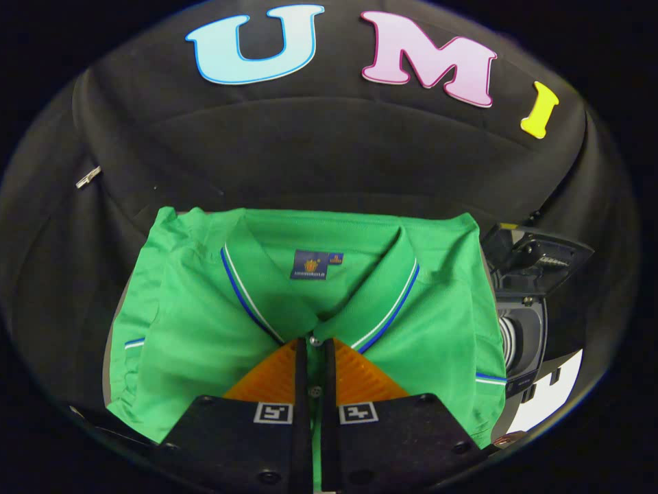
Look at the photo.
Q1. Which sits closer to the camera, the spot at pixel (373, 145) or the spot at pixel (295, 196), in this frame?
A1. the spot at pixel (373, 145)

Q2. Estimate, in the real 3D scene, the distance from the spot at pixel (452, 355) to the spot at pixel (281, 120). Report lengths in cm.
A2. about 60.8 cm

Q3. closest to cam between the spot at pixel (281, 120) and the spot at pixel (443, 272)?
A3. the spot at pixel (443, 272)

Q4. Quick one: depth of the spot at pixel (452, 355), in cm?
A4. about 12.9 cm

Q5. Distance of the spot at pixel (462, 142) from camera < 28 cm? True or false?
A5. false

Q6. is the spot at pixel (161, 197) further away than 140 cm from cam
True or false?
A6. false

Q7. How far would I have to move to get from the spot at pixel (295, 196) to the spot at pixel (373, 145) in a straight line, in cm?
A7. about 30.5 cm

